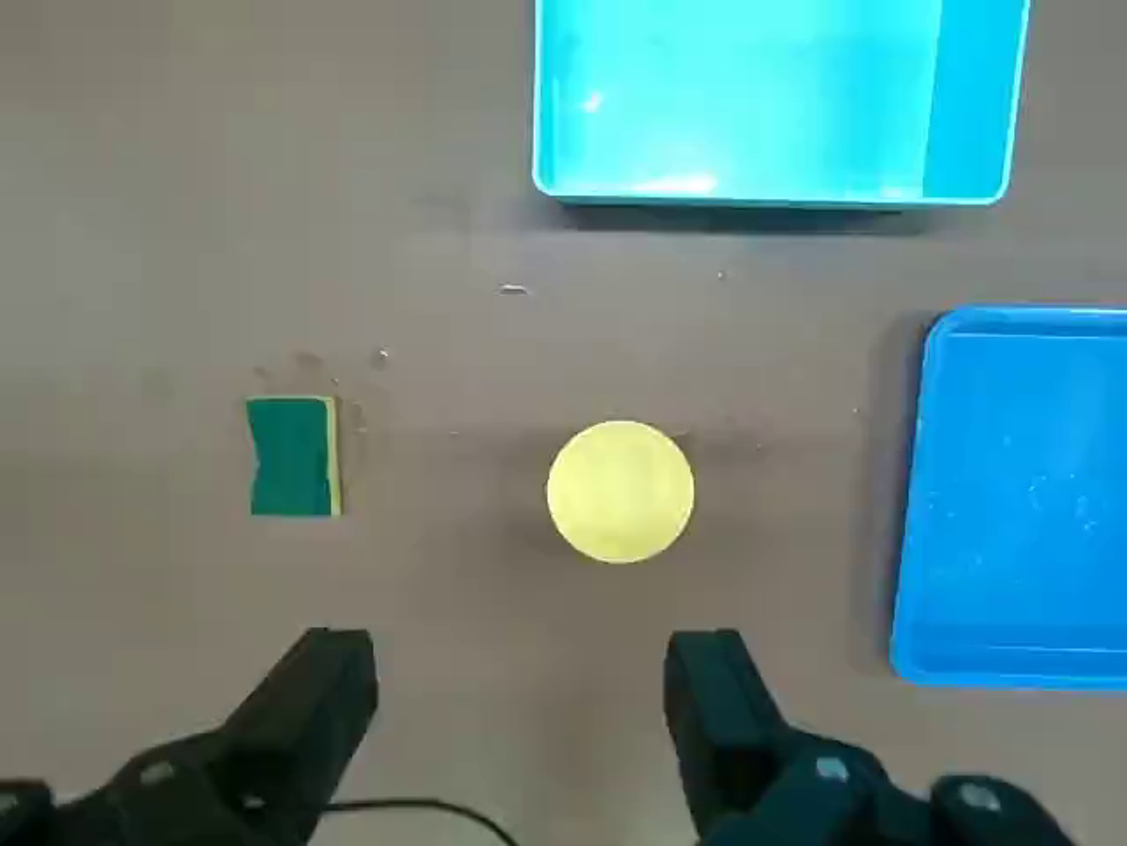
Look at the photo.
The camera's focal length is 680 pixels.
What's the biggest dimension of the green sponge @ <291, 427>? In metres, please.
0.106 metres.
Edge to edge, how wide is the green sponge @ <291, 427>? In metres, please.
0.072 metres.
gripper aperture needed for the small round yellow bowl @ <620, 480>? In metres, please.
0.119 metres.
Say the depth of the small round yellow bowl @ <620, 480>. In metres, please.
0.559 metres.
